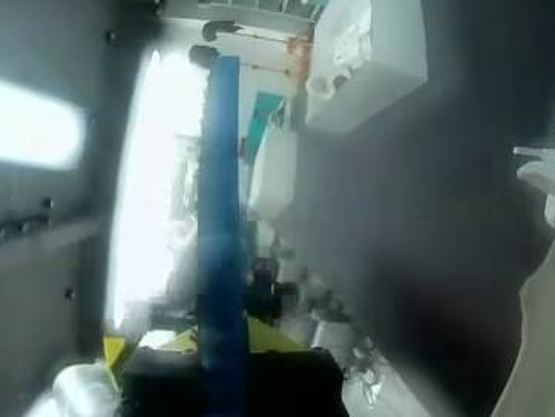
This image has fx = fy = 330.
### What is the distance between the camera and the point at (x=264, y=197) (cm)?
129.3 centimetres

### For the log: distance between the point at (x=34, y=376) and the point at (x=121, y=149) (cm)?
360.0 centimetres

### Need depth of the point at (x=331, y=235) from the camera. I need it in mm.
769 millimetres

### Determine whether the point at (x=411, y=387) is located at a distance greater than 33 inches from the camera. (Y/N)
N

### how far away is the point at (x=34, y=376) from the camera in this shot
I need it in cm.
297.9 centimetres

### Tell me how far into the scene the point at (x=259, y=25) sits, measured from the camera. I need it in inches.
181.2 inches

